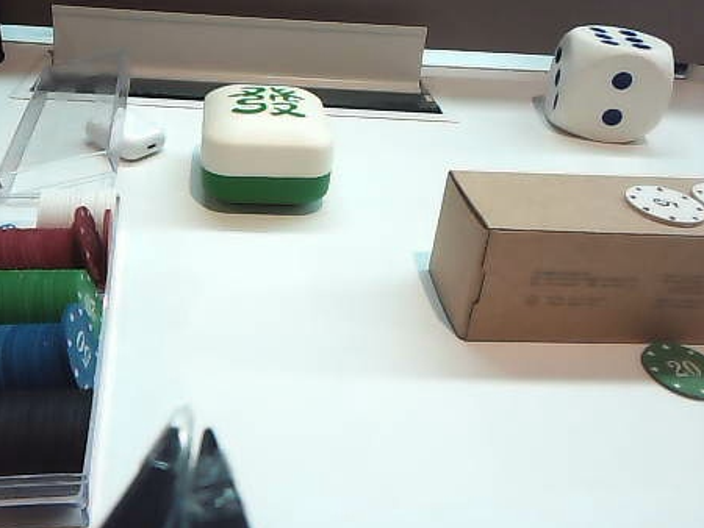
The distance from the fingertips to the green-and-white case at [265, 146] is 353 mm.
In the photo, the green chip is found to the right of the gripper.
The axial distance from the jaws to the green chip is 202 mm.
